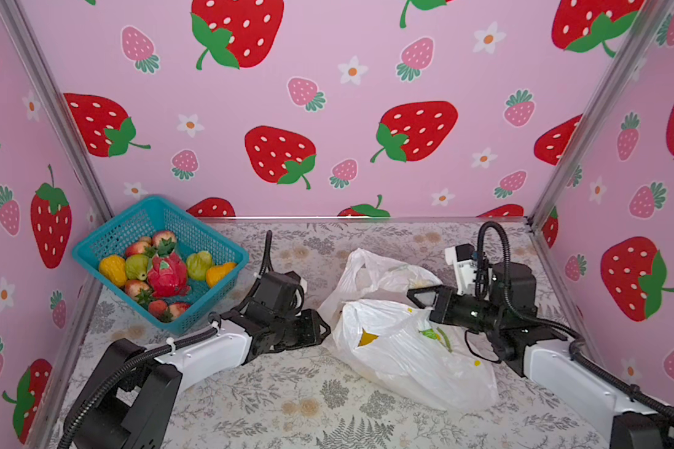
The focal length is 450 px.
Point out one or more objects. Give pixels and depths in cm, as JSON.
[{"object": "small red fake strawberry", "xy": [141, 290], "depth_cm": 102.4}, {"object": "red fake apple", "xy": [136, 249], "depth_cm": 111.0}, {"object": "yellow fake lemon", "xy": [113, 266], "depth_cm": 106.7}]
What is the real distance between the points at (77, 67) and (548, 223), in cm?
122.6
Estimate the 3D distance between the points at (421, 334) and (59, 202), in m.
0.848
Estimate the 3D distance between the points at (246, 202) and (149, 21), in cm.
49.4
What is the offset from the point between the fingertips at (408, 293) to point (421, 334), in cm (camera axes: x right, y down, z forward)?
0.8, 6.9, -6.3
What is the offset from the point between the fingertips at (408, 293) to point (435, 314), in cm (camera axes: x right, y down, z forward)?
2.4, 3.1, -8.9
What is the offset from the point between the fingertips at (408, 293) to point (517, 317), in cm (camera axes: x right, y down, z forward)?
12.7, 2.7, -16.8
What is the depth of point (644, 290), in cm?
88.9
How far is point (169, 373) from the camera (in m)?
0.489
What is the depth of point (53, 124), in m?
0.996
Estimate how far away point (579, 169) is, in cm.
110.9
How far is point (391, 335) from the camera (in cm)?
77.3
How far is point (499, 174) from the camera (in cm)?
117.0
